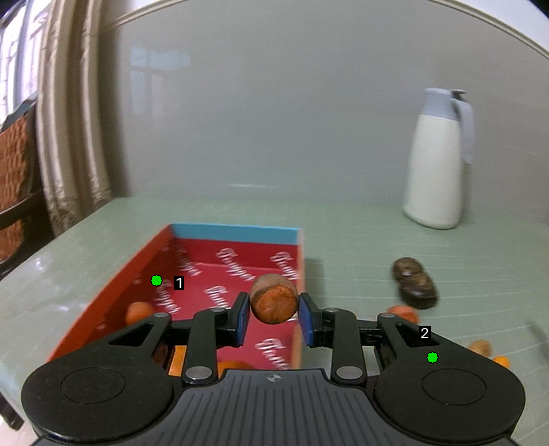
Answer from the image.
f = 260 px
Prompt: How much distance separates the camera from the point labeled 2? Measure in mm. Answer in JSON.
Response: {"answer_mm": 60}

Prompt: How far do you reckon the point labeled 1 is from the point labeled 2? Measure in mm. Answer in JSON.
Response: {"answer_mm": 291}

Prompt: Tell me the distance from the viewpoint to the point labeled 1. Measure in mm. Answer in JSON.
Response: {"answer_mm": 282}

